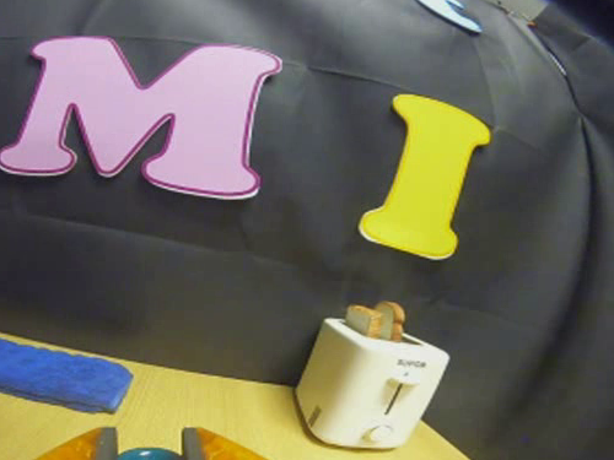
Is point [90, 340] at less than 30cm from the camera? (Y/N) N
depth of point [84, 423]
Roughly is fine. The camera is 26cm from point [84, 423].
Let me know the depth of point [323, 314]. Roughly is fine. 56cm.
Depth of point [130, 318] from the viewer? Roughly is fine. It's roughly 47cm from the lens.
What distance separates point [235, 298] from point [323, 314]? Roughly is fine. About 14cm apart.
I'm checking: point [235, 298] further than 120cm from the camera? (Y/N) N
